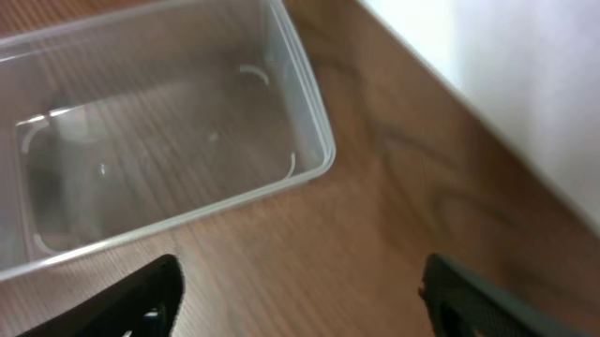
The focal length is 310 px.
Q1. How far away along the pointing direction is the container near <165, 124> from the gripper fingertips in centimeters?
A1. That'd be 25.1 cm.

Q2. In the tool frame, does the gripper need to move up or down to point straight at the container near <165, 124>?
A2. You'd move down.

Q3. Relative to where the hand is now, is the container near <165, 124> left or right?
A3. Pretty sure it's left.

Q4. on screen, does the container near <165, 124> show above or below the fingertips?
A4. In the photo, the container near <165, 124> is above the fingertips.

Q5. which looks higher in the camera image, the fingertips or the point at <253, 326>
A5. The fingertips are higher in the camera image.

